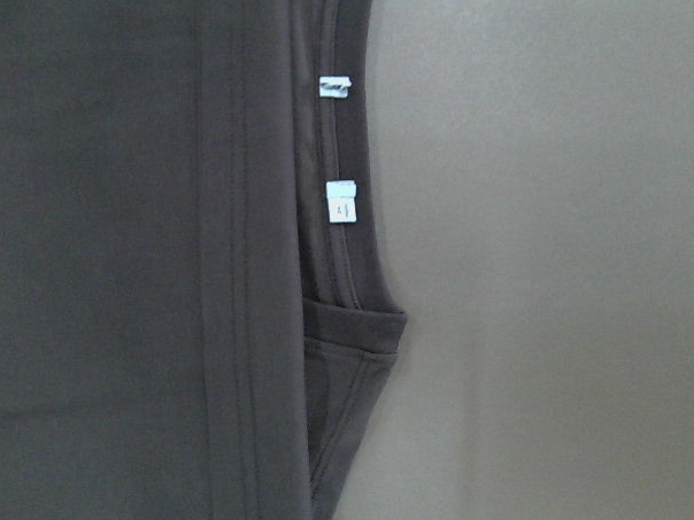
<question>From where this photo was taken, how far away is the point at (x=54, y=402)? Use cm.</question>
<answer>Roughly 23.5cm</answer>
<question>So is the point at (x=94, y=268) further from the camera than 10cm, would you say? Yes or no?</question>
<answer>Yes</answer>
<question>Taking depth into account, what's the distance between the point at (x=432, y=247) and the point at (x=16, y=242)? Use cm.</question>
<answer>Roughly 18.8cm</answer>
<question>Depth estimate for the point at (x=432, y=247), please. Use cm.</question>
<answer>Roughly 24.3cm</answer>
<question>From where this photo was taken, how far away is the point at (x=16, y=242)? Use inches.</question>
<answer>Roughly 9.4in</answer>
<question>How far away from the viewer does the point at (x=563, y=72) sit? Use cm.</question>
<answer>Roughly 24.8cm</answer>
